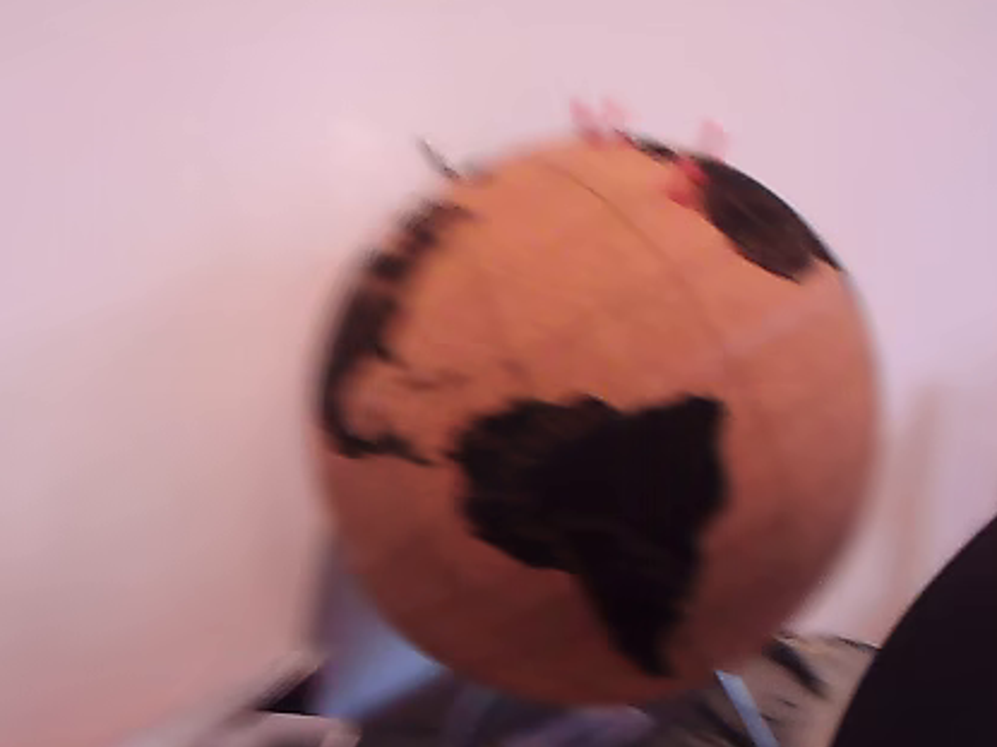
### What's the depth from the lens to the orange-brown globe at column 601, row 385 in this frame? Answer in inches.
14.8

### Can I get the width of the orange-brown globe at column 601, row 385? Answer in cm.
21.2

